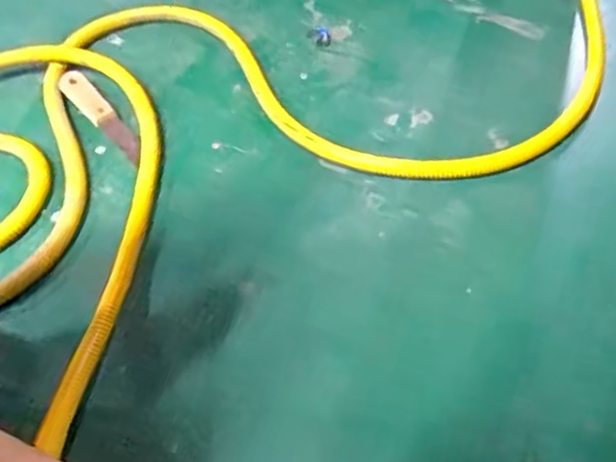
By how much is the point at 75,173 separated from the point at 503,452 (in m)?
0.507

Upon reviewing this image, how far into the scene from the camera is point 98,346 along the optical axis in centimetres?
58.1

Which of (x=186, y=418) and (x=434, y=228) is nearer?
(x=186, y=418)

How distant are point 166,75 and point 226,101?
99mm

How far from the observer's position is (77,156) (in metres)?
0.725

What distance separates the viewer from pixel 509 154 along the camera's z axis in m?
0.636

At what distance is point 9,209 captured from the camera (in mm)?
709

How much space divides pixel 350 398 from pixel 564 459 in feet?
0.566

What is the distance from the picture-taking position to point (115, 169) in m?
0.720

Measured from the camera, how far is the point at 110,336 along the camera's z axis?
584 mm

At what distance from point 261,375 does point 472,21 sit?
52.0 centimetres

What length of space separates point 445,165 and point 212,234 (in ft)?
0.793

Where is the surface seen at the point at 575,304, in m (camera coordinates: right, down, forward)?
(0.236, 0.065, 0.555)

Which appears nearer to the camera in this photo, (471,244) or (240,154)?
(471,244)

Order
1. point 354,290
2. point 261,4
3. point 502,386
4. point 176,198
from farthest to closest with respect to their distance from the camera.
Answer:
point 261,4 > point 176,198 > point 354,290 > point 502,386

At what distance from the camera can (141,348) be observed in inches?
22.71

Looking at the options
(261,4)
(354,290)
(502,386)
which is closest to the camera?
(502,386)

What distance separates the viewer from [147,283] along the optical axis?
616mm

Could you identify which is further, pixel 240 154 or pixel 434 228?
pixel 240 154

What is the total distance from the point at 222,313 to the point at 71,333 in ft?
0.459

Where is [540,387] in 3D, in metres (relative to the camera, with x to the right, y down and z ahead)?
(0.187, 0.127, 0.510)

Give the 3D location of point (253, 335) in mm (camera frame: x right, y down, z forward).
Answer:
(-46, 92, 579)

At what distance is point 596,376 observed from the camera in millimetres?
509
